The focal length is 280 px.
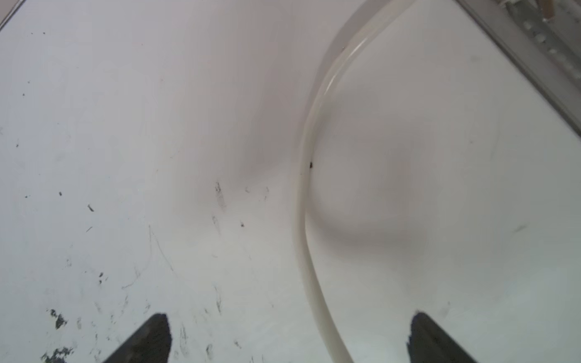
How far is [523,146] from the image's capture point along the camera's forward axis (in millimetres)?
109

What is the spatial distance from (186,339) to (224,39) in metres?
0.15

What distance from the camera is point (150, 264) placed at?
155 millimetres

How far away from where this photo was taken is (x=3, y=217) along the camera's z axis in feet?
0.62

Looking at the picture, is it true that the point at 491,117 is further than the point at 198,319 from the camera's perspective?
No

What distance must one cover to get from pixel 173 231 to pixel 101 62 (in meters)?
0.11

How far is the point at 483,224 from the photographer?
0.370 ft

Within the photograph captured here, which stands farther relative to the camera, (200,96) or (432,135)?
(200,96)

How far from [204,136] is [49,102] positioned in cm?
11.9

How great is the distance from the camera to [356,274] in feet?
0.41

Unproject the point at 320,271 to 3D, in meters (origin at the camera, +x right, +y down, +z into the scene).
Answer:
(0.014, 0.038, 0.130)

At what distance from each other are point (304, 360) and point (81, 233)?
0.14m

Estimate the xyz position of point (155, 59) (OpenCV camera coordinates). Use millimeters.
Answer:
(-77, -65, 156)

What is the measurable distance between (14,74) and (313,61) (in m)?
0.21

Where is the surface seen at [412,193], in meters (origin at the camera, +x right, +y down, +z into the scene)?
(0.052, 0.004, 0.120)

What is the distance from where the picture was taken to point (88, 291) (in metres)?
0.17

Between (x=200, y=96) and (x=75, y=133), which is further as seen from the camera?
(x=75, y=133)

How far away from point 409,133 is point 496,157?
3.4cm

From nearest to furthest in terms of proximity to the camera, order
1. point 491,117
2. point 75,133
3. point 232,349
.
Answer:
point 491,117, point 232,349, point 75,133

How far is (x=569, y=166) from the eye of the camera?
10.5cm

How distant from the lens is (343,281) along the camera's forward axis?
12.7 cm

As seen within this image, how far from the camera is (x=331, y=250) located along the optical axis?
12.9 centimetres

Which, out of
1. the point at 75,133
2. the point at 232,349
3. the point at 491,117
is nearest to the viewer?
the point at 491,117
